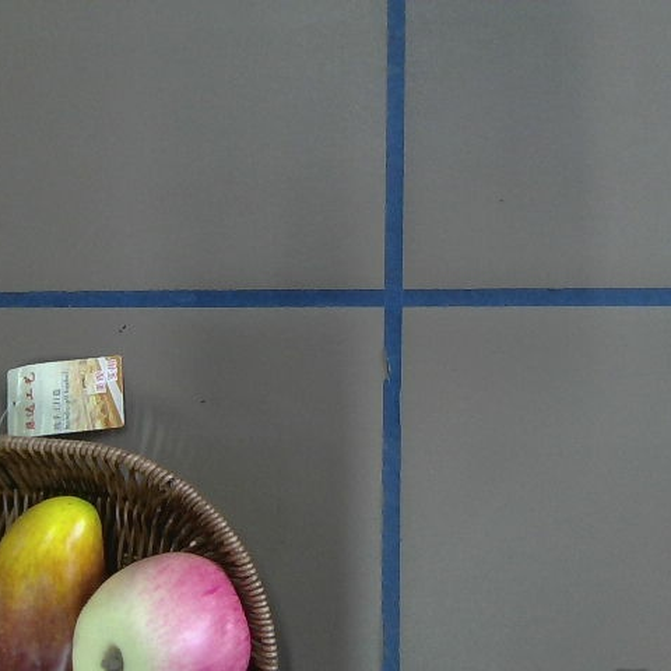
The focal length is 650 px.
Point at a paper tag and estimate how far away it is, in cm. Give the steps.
Location: (65, 394)
Edges: (7, 403), (123, 391)
Apparent size = √((123 − 7)² + (403 − 391)²) = 117 px
Physical size ≈ 7.0 cm
Distance = focal length × physical size / apparent size = 650 × 7.0 / 117 = 38.9 cm
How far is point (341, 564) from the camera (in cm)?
36.3
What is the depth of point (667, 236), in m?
0.351
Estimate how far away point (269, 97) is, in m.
0.378
